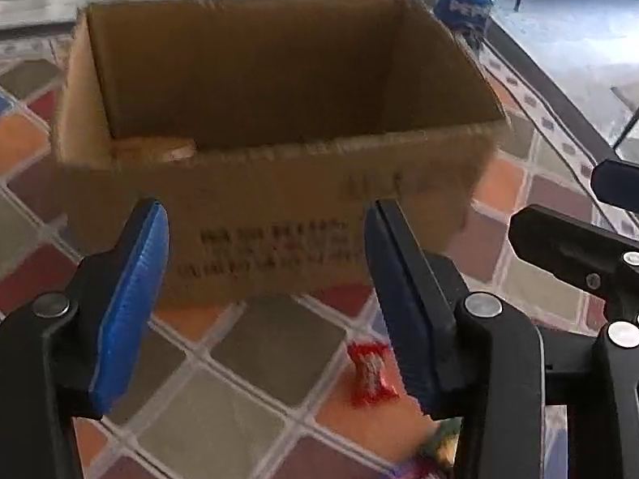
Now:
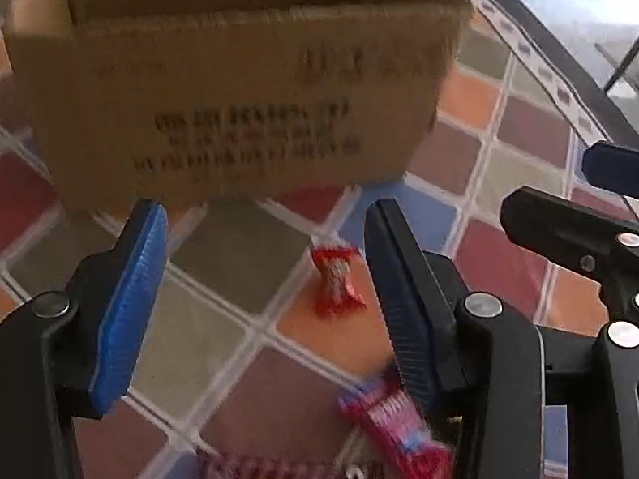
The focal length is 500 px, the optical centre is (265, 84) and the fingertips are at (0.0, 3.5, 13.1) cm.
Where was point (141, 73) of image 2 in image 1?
[187, 198]
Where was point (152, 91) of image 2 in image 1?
[197, 212]
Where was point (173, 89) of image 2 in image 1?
[218, 211]
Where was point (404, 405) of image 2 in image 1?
out of view
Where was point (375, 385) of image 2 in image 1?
[407, 469]
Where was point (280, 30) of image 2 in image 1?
[325, 161]
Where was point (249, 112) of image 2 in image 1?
[291, 227]
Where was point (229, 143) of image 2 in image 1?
[270, 252]
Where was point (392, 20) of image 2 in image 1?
[431, 144]
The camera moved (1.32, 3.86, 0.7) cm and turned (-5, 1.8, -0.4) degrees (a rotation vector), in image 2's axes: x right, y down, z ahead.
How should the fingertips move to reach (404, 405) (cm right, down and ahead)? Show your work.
Same point in image 1: out of view, so can't triangulate
Depth ≈ 20.7 cm
Right of the camera ≈ 7.0 cm
Down from the camera ≈ 16.2 cm
From the fingertips = (right, down, depth) − fingertips = (7.0, 16.2, 20.7) − (0.0, 3.5, 13.1) = (7.0, 12.7, 7.6) cm
Is that point where the fingertips would close? no
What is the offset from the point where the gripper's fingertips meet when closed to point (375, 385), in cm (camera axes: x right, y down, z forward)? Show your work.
Same point in image 1: (407, 469)
Lens distortion: too large to triangulate
Depth ≈ 21.9 cm
Right of the camera ≈ 5.7 cm
Down from the camera ≈ 15.5 cm
From the fingertips = (right, down, depth) − fingertips = (5.7, 15.5, 21.9) − (0.0, 3.5, 13.1) = (5.7, 12.0, 8.8) cm
Is that point where the fingertips would close? no
